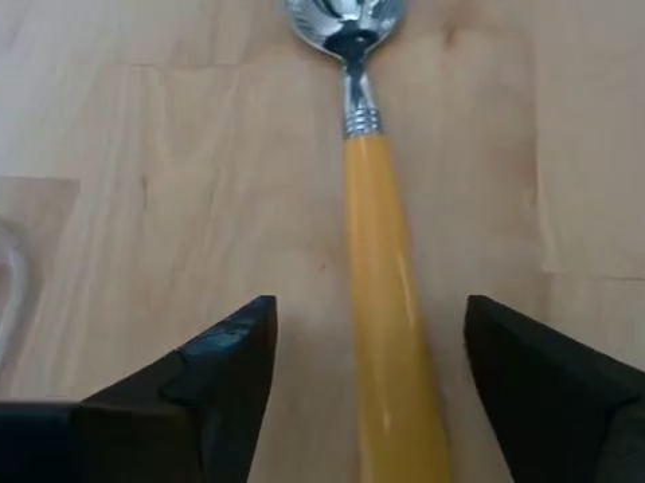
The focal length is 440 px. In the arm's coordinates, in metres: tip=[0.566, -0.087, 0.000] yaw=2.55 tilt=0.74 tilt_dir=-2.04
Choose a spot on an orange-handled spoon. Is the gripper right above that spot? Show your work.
Orange-handled spoon: at (380, 269)
Going straight down, the gripper lands at: (368, 322)
Error right in the picture ≈ 0.004 m
Error up in the picture ≈ 0.011 m
Picture right, in the arm's axes = (cos(yaw), sin(yaw)) = (cos(2.55), sin(2.55)) = (-0.830, 0.558)
Picture up, in the arm's axes = (-sin(yaw), cos(yaw)) = (-0.558, -0.830)
Move = error right · picture right + error up · picture up = 0.004 · (-0.830, 0.558) + 0.011 · (-0.558, -0.830) = (-0.009, -0.007) m
New position = tip + move = (0.566, -0.087) + (-0.009, -0.007) = (0.557, -0.094) m
Distance to move = √((-0.009)² + (-0.007)²) = 0.011 m
Lined up (within 0.02 m)? 0.011 < 0.02, so yes
